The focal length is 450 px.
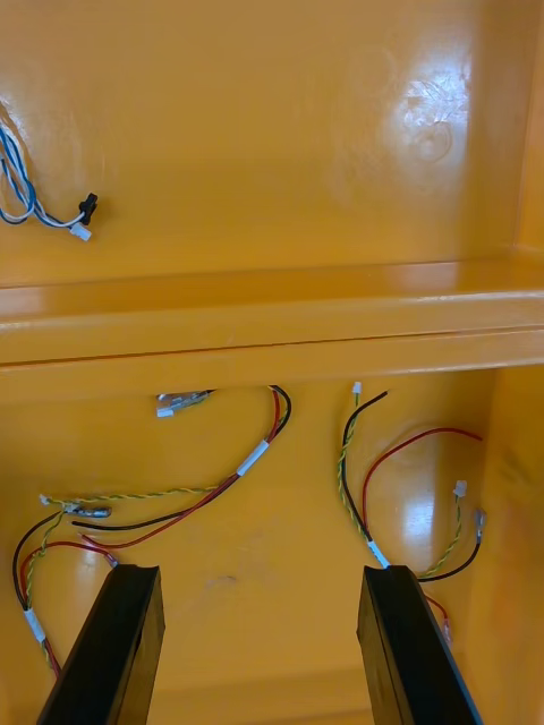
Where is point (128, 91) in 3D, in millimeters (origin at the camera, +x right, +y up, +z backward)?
(-57, 115, -187)

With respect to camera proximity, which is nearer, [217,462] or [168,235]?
[168,235]

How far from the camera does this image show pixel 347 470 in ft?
0.830

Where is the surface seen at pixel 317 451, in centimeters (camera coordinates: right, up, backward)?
(3.1, -4.9, -24.8)

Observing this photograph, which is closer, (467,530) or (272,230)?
(272,230)

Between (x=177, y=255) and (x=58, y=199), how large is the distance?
0.186 ft

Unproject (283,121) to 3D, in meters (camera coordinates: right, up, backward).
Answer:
(0.009, 0.107, -0.197)

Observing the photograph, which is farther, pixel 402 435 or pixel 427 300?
pixel 402 435

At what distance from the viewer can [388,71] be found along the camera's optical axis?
195 millimetres

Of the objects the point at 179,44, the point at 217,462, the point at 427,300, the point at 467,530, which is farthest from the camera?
the point at 467,530

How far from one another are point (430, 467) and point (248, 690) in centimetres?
19.4

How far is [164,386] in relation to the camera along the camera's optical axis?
0.530ft

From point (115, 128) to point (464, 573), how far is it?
316 millimetres

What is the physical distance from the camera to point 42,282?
207 millimetres

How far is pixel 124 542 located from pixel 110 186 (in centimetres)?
18.8

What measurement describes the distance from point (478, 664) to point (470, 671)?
0.63 inches

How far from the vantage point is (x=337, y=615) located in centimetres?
28.4

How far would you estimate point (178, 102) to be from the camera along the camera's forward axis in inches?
7.50

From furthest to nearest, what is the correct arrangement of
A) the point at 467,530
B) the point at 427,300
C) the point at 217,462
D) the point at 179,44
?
the point at 467,530, the point at 217,462, the point at 179,44, the point at 427,300

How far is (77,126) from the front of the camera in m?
0.189

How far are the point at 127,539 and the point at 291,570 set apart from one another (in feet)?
0.325

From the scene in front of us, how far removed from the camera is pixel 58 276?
0.680 ft

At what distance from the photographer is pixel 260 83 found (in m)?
0.191
